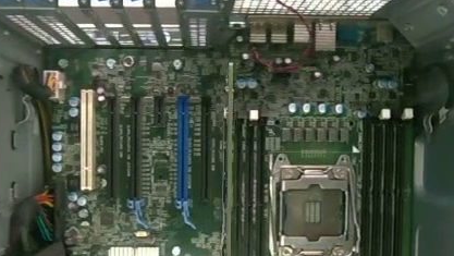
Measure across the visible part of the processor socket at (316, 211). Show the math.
Actual size ≈ 7.7 cm
Edge pixels: (270, 211), (355, 211)
Size in the image = 355 − 270 = 85 px
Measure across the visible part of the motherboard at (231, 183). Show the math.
Actual size ≈ 31.2 cm
Edge pixels: (59, 183), (410, 183)
Size in the image = 410 − 59 = 351 px
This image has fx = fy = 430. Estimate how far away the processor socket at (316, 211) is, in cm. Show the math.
Distance = focal length × actual size ÷ size in the image = 430 × 7.7 ÷ 85 = 39.0 cm
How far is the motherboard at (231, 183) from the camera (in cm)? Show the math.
Distance = focal length × actual size ÷ size in the image = 430 × 31.2 ÷ 351 = 38.2 cm
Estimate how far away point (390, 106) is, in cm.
38.0
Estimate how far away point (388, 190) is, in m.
0.382
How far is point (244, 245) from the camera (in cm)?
38.0
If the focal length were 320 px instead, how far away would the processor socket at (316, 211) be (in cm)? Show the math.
Distance = focal length × actual size ÷ size in the image = 320 × 7.7 ÷ 85 = 29.0 cm
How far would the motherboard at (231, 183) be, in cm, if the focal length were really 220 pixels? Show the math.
Distance = focal length × actual size ÷ size in the image = 220 × 31.2 ÷ 351 = 19.6 cm
